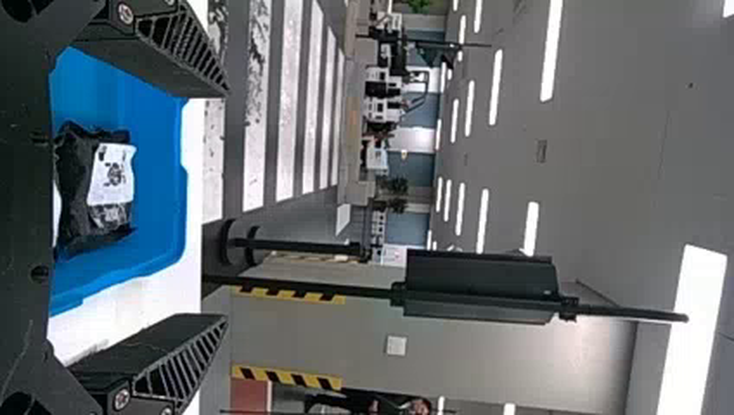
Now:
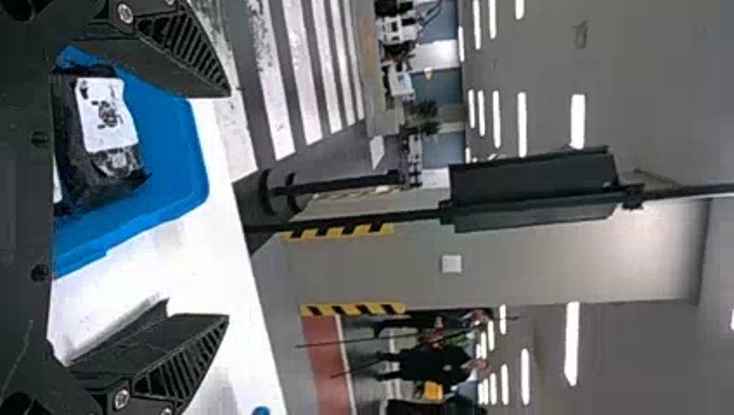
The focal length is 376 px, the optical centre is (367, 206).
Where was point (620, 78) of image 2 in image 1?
[570, 196]
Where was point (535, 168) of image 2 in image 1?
[486, 266]
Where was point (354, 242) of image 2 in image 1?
[303, 307]
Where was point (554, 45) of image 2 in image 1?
[518, 155]
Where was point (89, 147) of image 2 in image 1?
[90, 201]
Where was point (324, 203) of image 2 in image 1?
[280, 262]
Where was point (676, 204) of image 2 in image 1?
[605, 322]
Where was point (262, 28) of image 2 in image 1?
[257, 88]
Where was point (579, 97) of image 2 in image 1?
[534, 205]
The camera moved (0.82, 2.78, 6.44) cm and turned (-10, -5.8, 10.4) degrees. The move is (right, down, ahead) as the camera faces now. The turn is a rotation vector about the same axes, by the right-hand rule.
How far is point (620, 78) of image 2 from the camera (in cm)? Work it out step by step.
In image 1: (570, 196)
Lens distortion: small
With the camera's turn undone = (570, 196) rotated by (10, 5.8, -10.4) degrees = (617, 83)
Shift in y = 83 − 78 = 5 px, too small to triangulate
Estimated depth ≈ 318.4 cm
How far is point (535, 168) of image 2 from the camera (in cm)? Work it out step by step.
In image 1: (486, 266)
Lens distortion: small
With the camera's turn undone = (486, 266) rotated by (10, 5.8, -10.4) degrees = (531, 175)
Shift in y = 175 − 168 = 7 px, too small to triangulate
Estimated depth ≈ 168.6 cm
